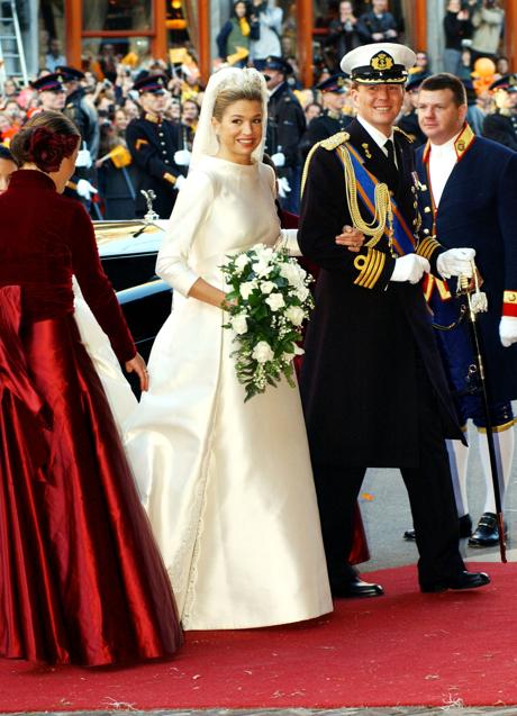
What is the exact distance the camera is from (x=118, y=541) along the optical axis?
490cm

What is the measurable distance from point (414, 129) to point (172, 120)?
266 cm

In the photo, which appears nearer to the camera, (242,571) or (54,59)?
(242,571)

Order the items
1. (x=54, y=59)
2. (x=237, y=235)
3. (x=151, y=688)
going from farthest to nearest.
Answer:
(x=54, y=59)
(x=237, y=235)
(x=151, y=688)

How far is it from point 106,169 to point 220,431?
1247 cm

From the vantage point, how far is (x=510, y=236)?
6477 millimetres

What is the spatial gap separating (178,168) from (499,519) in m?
10.5

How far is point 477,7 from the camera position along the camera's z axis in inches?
1022

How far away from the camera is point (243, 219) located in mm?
5504

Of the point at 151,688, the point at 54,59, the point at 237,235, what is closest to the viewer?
the point at 151,688

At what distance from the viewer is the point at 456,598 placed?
5.61m

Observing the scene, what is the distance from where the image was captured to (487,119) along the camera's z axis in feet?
60.9

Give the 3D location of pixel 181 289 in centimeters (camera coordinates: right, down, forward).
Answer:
(-25, -22, 541)

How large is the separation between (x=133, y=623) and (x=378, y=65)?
82.1 inches

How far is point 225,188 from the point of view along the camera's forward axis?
18.0 ft

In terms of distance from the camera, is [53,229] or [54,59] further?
[54,59]

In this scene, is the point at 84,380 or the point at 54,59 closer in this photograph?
the point at 84,380

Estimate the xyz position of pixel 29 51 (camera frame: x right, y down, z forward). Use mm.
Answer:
(-3181, -4268, 23031)

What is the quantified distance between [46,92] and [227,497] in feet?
36.7

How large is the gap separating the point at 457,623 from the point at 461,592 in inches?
18.1

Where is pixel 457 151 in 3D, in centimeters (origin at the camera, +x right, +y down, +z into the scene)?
(81, -84, 671)

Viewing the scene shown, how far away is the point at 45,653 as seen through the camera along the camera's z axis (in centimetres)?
480

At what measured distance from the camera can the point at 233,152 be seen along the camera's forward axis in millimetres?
5520
